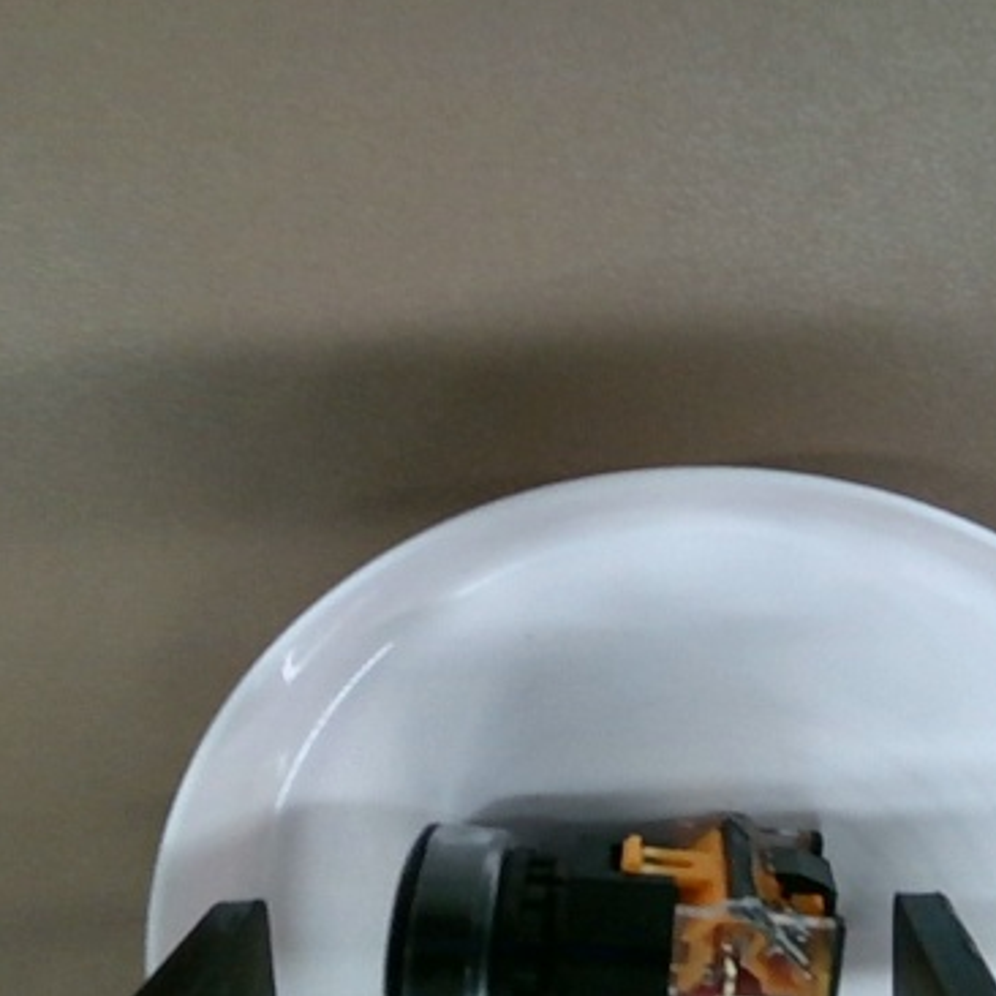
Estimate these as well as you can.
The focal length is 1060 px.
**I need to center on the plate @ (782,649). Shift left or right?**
right

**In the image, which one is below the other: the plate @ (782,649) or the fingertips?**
the fingertips

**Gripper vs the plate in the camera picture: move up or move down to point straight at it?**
up

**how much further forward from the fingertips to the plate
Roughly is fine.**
0.01 m

